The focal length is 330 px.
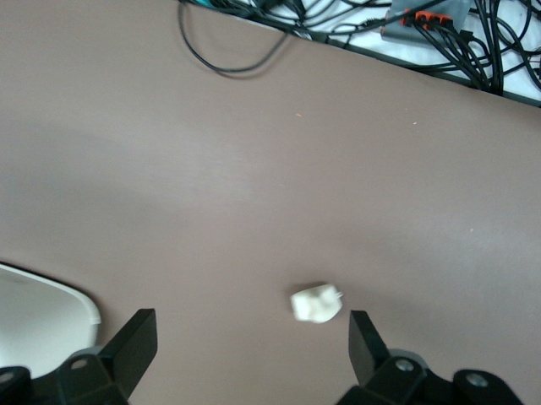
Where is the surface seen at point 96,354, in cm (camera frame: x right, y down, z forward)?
(-6.3, 5.3, 11.5)

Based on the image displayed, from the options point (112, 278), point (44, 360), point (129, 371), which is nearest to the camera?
point (129, 371)

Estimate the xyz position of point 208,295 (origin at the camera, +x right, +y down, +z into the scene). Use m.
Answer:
(-0.090, 0.125, 0.455)

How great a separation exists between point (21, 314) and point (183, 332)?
0.200 metres

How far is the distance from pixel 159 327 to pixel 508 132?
542 millimetres

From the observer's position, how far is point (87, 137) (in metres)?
0.462

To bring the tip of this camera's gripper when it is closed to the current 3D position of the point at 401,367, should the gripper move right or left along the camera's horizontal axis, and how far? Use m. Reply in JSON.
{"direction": "right", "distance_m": 0.051}

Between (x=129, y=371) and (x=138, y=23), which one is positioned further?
(x=138, y=23)

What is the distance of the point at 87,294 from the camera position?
0.466m

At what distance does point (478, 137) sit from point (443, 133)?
0.045 meters

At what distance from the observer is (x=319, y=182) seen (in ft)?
1.454

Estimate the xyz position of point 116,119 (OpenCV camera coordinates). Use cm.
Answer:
(-22.1, -12.3, 45.9)

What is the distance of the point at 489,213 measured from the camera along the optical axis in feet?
1.409

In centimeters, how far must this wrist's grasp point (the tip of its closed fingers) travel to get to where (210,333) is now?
32.3

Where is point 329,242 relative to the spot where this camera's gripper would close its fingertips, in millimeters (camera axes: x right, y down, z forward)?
(86, -13, 280)

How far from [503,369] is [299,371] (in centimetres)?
27.0

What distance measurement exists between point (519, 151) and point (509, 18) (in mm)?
174

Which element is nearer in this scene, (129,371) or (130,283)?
(129,371)

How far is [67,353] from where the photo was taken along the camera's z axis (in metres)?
0.402

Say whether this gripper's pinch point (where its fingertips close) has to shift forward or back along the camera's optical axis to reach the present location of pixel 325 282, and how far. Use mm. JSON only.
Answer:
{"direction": "forward", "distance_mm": 282}

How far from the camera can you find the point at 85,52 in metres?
0.461

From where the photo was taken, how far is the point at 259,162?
1.470 ft

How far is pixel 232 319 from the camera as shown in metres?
0.454

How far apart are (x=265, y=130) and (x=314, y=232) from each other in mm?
154

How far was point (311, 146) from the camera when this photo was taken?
443mm

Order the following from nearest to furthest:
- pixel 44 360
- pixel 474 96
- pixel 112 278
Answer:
pixel 44 360
pixel 474 96
pixel 112 278
